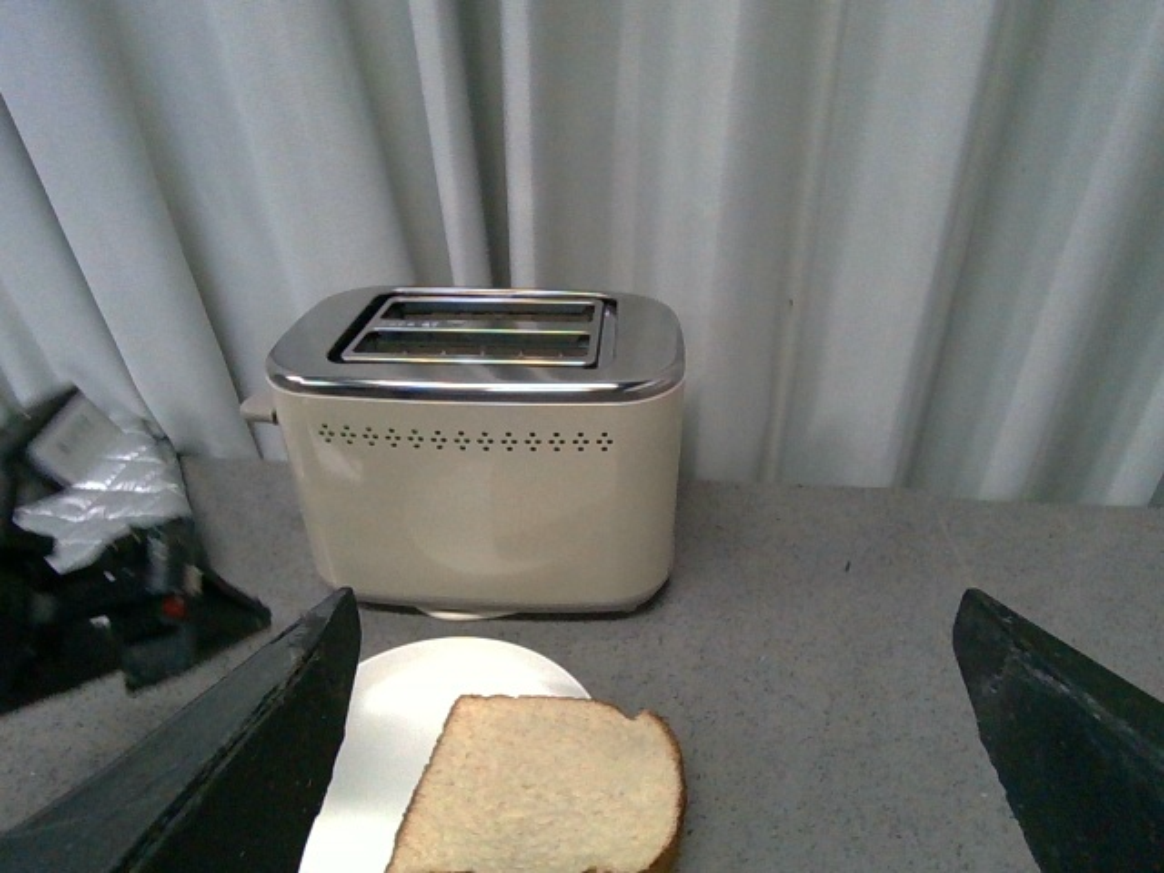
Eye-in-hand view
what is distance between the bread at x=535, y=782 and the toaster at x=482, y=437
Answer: Roughly 183mm
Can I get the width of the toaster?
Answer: Roughly 235mm
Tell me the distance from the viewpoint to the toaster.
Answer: Roughly 408mm
